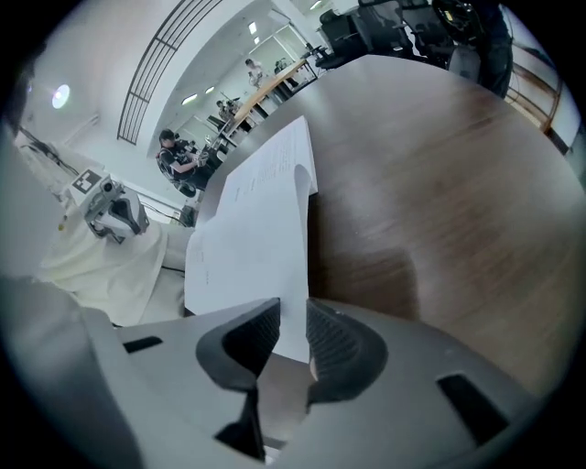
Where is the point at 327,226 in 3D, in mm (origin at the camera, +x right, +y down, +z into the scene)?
(35, -5, 134)

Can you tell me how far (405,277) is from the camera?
81 millimetres

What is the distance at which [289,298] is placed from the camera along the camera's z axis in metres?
0.12

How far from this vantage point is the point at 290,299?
4.72 inches

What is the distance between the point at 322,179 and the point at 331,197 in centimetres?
3.1

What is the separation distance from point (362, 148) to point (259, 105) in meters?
1.67

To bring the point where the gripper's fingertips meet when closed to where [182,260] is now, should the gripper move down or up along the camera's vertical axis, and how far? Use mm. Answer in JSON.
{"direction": "down", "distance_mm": 47}

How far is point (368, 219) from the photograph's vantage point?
111 mm

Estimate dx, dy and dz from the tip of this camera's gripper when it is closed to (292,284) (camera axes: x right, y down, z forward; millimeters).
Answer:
(8, -5, 16)

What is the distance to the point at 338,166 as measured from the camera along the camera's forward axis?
149 mm

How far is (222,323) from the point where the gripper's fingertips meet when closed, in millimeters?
54

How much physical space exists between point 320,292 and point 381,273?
0.05 meters

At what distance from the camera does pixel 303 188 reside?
13.9 cm

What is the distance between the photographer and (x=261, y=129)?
382 millimetres

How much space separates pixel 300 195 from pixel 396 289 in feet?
0.38

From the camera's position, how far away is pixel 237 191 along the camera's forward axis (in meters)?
0.29

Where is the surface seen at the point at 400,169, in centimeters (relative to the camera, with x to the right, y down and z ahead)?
(10.2, -5.9, 10.3)

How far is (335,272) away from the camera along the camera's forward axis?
0.377 ft

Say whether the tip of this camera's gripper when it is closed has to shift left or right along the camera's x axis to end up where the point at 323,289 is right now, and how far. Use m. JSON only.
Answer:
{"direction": "right", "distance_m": 0.035}

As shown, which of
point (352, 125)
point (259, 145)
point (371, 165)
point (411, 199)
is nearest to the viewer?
point (411, 199)

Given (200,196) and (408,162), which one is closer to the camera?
(408,162)

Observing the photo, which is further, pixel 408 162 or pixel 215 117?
pixel 215 117

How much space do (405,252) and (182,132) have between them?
6.05 m

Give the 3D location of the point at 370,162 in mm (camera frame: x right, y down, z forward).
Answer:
(82, -72, 125)

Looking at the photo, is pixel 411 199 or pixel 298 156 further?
pixel 298 156

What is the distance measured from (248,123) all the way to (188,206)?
9.876ft

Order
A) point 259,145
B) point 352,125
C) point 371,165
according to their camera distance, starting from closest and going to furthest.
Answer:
point 371,165 → point 352,125 → point 259,145
